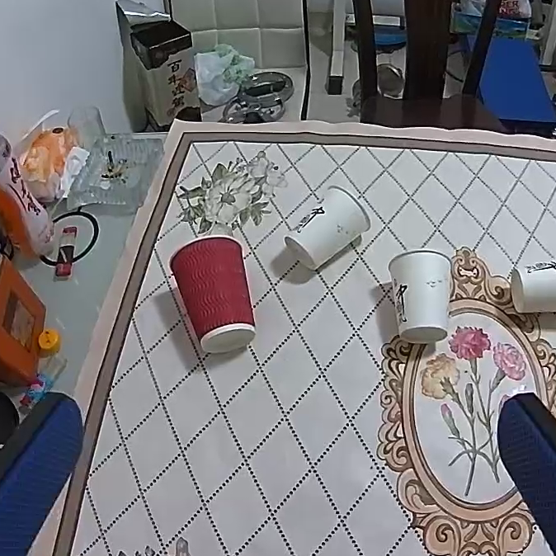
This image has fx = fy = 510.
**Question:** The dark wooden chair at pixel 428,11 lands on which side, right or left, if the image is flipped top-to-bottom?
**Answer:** right

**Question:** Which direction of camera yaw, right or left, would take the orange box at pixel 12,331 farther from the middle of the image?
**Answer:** right

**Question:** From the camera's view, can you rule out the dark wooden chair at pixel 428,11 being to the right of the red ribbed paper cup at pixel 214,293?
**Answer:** no

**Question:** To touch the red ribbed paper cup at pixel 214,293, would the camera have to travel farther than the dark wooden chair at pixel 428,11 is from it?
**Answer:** no

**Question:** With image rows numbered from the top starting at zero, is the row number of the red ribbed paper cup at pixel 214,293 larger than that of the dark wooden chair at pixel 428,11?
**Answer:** yes

